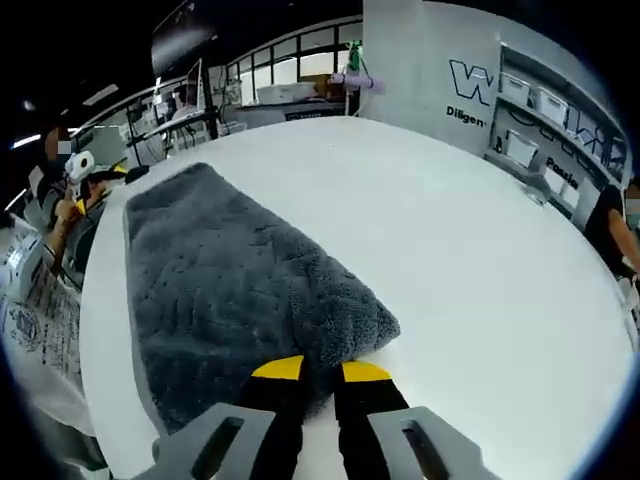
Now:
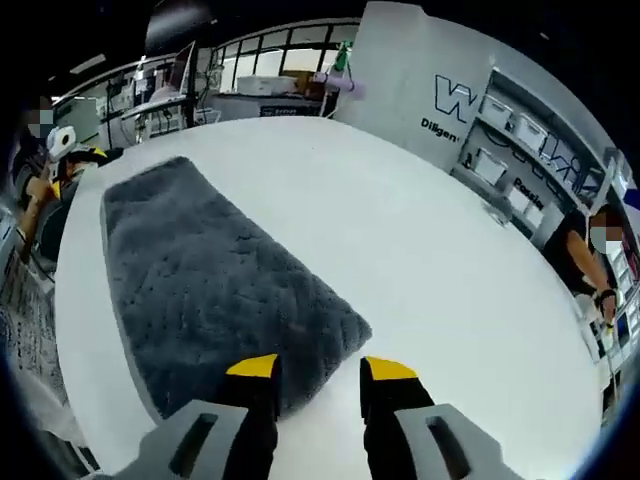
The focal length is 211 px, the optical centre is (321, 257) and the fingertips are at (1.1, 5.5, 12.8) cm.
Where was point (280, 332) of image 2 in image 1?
[293, 327]
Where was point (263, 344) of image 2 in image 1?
[282, 342]
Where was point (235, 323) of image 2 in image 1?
[251, 320]
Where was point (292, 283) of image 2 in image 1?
[309, 271]
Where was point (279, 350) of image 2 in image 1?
[300, 349]
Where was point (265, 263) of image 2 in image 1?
[281, 251]
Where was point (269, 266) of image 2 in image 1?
[284, 254]
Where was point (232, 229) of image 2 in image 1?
[250, 222]
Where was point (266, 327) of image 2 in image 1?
[284, 324]
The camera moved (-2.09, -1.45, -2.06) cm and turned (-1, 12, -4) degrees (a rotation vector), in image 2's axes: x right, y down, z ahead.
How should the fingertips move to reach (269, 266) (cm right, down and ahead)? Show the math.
Same point in image 1: (284, 254)
Lens distortion: small
With the camera's turn undone = (284, 254) rotated by (1, -12, 4) degrees = (236, 246)
Parallax in x = 236 - 269 = -33 px
Pixels from centre = 236 - 321 = -85 px
Depth = (focal length × move right - pixels from centre × move ahead) / parallax = (211 × (-2.09) - (-85) × (-2.06)) / (-33) = (-440.99 - 175.1) / (-33) = -616.09 / (-33) = 18.7 cm
Right of the camera = (x - centre x) × depth / focal length = (269 - 321) × 18.7 / 211 = -4.6 cm
Down from the camera = (y - centre y) × depth / focal length = (266 - 257) × 18.7 / 211 = 0.8 cm
From the fingertips = (right, down, depth) - fingertips = (-4.6, 0.8, 18.7) - (1.1, 5.5, 12.8) = (-5.7, -4.7, 5.9) cm
Would closing now pinch that exact spot? no
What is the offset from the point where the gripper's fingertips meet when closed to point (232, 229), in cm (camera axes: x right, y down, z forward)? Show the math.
Same point in image 1: (250, 222)
Lens distortion: too large to triangulate
Depth by eye ≈ 20.6 cm
Right of the camera ≈ -9.3 cm
Down from the camera ≈ -2.9 cm
From the fingertips = (right, down, depth) - fingertips = (-9.3, -2.9, 20.6) - (1.1, 5.5, 12.8) = (-10.4, -8.4, 7.8) cm
Would closing now pinch that exact spot? no
